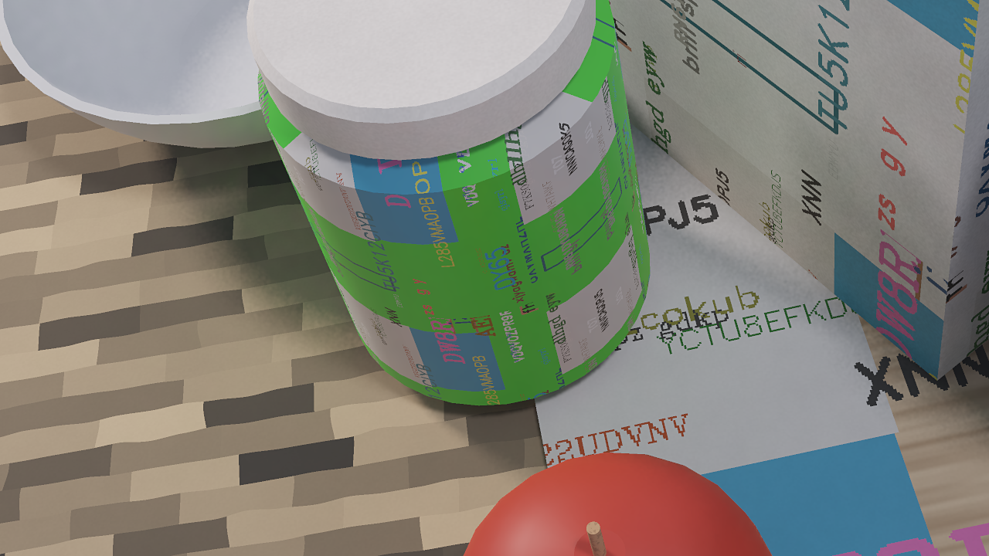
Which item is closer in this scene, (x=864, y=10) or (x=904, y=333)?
(x=864, y=10)

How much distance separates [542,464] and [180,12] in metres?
0.197

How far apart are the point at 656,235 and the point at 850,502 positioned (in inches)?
3.50

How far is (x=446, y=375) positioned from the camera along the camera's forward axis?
36.7cm

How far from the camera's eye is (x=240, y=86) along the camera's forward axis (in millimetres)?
458

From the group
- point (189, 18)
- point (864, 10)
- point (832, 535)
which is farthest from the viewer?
point (189, 18)

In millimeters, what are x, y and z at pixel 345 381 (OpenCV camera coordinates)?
(-38, 26, 396)

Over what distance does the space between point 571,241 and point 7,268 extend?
183 millimetres

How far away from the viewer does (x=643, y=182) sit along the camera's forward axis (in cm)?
41.4

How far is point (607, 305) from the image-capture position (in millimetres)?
364

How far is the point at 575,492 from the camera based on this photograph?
11.76 inches

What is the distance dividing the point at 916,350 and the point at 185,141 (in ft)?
0.634

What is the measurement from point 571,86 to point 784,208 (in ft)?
0.285

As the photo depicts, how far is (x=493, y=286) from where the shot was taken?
1.103 ft

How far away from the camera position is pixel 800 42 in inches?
12.75

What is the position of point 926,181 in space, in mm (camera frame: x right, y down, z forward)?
(87, -20, 315)

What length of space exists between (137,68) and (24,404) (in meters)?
0.111

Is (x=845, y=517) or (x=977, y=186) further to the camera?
(x=845, y=517)

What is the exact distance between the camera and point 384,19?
12.23 inches

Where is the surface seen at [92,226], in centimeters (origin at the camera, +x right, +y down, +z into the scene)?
(-11.3, -1.4, 44.2)

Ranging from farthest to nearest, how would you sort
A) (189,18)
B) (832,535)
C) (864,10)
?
(189,18) > (832,535) > (864,10)

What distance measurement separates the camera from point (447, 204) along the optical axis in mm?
312
